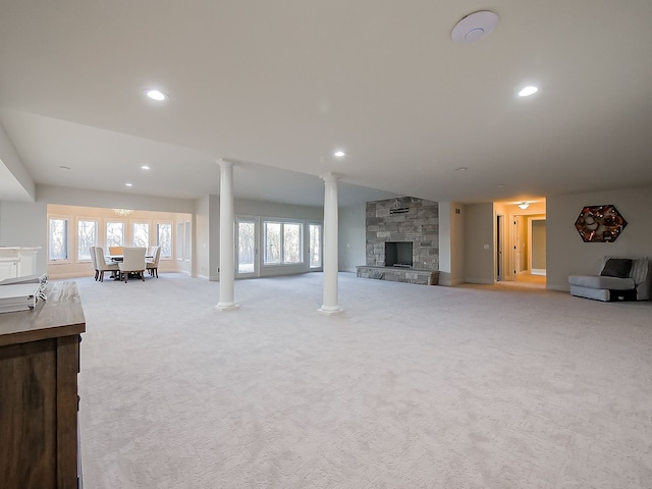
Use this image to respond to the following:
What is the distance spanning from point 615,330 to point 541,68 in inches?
148

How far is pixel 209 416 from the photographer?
79.8 inches

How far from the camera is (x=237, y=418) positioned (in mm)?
2002

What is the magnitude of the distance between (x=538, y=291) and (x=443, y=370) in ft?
19.9

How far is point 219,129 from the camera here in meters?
3.21

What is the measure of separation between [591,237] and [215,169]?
837cm

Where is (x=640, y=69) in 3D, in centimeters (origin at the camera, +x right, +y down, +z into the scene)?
(211, -117, 211)

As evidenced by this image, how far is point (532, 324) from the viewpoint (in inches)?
171

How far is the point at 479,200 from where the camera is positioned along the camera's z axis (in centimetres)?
842

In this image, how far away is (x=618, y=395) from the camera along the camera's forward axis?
7.54 feet

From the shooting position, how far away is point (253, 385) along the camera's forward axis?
2.47 m

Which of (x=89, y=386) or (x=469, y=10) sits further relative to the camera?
(x=89, y=386)

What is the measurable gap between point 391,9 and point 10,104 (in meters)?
3.00

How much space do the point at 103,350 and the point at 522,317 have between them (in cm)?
550

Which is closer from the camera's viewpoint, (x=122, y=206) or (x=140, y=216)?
(x=122, y=206)

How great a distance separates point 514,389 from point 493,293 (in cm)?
522

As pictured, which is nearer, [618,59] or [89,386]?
[618,59]

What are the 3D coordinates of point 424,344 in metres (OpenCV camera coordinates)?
(1.08, 1.10, 3.45)

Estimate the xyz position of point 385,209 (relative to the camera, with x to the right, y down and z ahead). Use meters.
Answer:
(1.96, -1.16, 10.35)

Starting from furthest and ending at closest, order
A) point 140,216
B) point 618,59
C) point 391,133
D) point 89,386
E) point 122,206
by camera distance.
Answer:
point 140,216 → point 122,206 → point 391,133 → point 89,386 → point 618,59

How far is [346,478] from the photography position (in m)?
1.49

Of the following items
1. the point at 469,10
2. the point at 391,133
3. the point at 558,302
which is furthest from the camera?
the point at 558,302

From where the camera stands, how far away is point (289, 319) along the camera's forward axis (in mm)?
4609
